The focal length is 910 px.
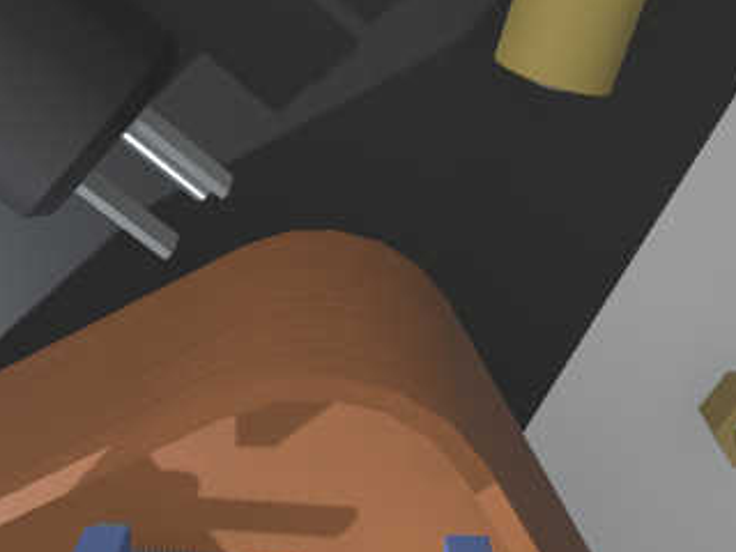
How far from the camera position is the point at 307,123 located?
150 millimetres

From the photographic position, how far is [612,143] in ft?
0.503

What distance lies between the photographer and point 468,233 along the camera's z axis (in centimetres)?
16.0

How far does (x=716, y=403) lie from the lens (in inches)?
6.84
